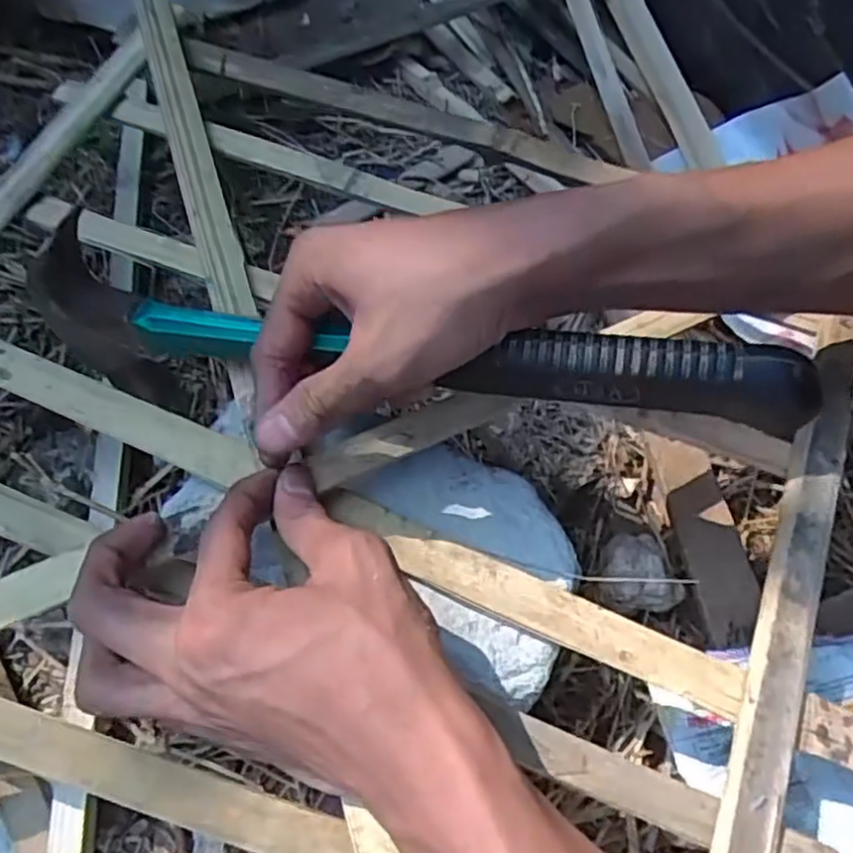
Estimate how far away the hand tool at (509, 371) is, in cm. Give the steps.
Edges: (29, 288), (790, 440)
Physical size across the view ≈ 32.0 cm
Apparent size = √((790 - 29)² + (440 - 288)²) = 776 px
Focal length ≈ 710 px
Depth = focal length · physical size / apparent size = 710 · 32.0 / 776 = 29.3 cm
